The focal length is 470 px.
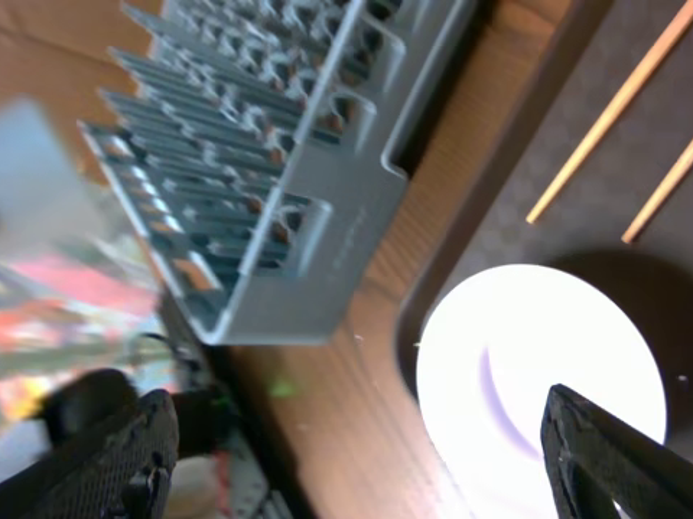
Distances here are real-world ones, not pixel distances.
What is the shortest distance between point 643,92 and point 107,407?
1.368ft

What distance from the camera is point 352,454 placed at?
0.364 meters

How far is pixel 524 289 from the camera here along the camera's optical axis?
245 millimetres

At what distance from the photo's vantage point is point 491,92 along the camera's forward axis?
0.978 feet

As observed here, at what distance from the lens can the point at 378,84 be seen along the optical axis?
0.287 metres

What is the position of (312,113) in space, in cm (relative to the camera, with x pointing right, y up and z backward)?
(-1.9, 8.5, -27.0)

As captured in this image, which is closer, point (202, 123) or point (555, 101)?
point (555, 101)

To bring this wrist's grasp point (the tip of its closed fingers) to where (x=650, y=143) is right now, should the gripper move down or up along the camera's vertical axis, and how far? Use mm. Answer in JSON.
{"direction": "up", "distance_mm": 92}

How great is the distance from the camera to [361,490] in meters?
0.355

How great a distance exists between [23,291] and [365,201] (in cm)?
83.2

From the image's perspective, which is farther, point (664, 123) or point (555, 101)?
point (555, 101)

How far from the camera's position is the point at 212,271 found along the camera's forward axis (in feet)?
1.367

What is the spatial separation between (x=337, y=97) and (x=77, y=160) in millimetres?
673

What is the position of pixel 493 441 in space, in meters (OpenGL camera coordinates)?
(0.082, -0.102, -0.261)

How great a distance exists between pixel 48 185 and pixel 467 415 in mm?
251

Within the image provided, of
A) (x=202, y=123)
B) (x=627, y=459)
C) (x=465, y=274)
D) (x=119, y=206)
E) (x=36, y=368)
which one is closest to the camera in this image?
(x=627, y=459)

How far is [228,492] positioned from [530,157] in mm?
382

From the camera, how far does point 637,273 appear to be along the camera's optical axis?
0.756ft

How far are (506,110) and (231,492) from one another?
0.392 m

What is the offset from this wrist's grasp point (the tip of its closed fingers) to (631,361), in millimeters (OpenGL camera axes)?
(122, -9, -104)

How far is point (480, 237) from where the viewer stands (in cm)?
29.5

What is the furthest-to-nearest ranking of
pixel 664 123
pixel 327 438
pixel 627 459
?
pixel 327 438 > pixel 664 123 > pixel 627 459

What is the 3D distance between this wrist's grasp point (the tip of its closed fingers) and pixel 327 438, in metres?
0.314

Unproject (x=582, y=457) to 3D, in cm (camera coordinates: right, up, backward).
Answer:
(4.0, -3.3, -7.8)

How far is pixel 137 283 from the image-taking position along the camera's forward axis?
0.985 m

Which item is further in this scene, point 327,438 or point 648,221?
point 327,438

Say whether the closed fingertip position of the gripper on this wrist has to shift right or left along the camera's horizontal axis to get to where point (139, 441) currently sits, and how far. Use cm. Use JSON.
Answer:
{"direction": "left", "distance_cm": 3.6}
